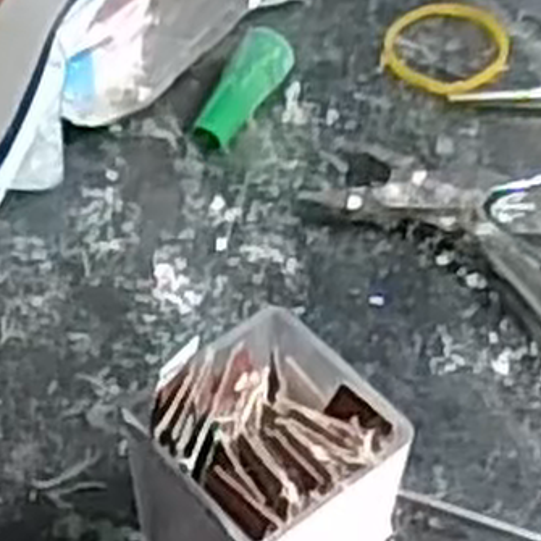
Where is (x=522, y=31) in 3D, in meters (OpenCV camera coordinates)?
(0.065, -0.062, 0.347)

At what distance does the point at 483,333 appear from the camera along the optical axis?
0.279m

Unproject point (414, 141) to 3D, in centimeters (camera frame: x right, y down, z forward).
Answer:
(3.4, -3.1, 31.6)

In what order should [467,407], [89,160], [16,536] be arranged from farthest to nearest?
[89,160] > [467,407] > [16,536]

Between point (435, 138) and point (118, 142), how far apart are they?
0.076 metres

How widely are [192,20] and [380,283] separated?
91 mm

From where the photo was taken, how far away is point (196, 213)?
0.297 meters

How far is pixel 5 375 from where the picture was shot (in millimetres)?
265

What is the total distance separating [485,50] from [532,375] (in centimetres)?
10.0

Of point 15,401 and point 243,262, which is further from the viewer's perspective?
point 243,262

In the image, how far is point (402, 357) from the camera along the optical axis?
275mm

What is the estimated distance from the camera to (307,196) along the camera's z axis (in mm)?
302

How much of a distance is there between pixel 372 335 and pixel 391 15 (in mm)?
105

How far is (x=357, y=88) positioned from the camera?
327mm

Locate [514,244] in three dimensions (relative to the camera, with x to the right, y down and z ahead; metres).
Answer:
(0.052, -0.005, 0.286)

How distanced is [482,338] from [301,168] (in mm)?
61

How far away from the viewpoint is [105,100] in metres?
0.320

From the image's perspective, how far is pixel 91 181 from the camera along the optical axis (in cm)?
30.2

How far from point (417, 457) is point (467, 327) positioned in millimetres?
36

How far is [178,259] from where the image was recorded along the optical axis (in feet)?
0.943

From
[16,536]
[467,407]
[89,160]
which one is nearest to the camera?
[16,536]

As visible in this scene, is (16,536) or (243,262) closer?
(16,536)

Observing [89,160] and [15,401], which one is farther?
[89,160]
